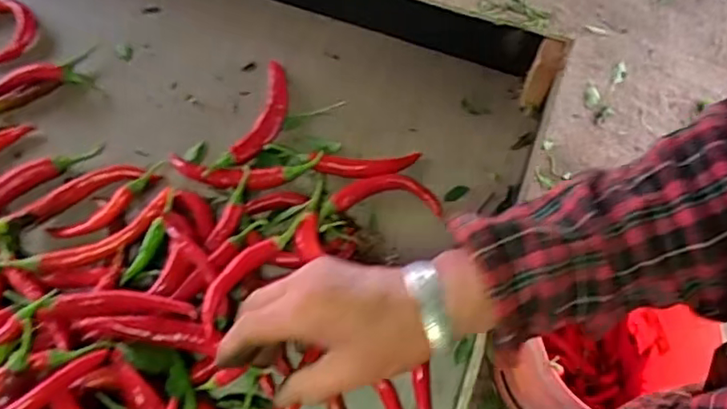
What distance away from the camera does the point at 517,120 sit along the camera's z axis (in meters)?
0.589

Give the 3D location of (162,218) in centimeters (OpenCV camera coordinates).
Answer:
(-16.5, 1.1, 50.0)

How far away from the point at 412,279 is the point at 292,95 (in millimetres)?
308

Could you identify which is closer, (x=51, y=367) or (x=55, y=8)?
(x=51, y=367)

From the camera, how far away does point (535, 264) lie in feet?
1.021

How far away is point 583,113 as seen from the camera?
1493 mm

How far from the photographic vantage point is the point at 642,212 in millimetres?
316

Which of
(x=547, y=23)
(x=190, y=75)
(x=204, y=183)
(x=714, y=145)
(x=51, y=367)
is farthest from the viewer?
(x=547, y=23)

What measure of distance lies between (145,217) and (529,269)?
32.6cm

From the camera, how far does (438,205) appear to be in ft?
1.771

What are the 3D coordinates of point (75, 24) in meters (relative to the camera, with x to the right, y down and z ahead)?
(-0.304, -0.190, 0.645)

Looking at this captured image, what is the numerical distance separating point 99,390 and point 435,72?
1.363 feet

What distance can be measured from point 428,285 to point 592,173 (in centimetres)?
11.7

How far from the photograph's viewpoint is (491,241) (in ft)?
1.049

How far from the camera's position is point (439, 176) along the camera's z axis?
1.853 ft

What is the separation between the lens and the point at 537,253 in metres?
0.310

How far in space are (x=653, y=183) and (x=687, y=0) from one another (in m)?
1.690

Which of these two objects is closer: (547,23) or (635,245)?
(635,245)

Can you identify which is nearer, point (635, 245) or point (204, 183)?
point (635, 245)

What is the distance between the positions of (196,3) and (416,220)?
0.346 meters

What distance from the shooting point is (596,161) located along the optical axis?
1.461 m

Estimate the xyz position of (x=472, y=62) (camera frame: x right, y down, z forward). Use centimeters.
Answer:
(11.2, -14.5, 61.5)

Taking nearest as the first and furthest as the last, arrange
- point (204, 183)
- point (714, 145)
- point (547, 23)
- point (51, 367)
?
point (714, 145) < point (51, 367) < point (204, 183) < point (547, 23)
